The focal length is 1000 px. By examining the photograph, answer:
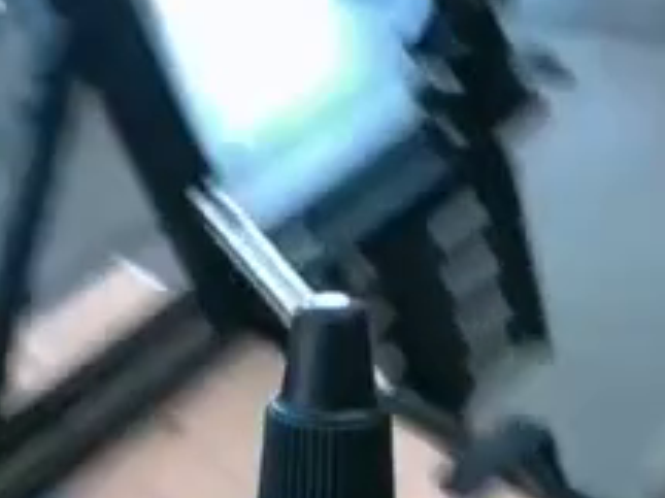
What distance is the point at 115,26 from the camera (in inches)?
21.07

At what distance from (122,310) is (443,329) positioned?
0.726 ft

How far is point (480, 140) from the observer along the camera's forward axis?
0.725m

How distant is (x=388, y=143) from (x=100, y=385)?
0.859 ft

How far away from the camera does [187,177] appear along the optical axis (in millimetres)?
584

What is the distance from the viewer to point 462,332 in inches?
28.12

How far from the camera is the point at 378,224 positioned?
673mm

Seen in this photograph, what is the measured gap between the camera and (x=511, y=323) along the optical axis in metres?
0.739

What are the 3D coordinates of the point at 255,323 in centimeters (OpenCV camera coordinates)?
(-5.0, 4.8, 63.4)

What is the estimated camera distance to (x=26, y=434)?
588 mm

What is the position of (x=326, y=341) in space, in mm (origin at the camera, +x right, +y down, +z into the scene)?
(-1, 8, 86)

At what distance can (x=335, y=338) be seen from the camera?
0.086m

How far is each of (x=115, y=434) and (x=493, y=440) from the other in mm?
229

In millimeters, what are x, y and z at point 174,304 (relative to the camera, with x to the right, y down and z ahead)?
(-105, 37, 654)

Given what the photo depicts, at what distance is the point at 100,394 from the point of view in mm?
600
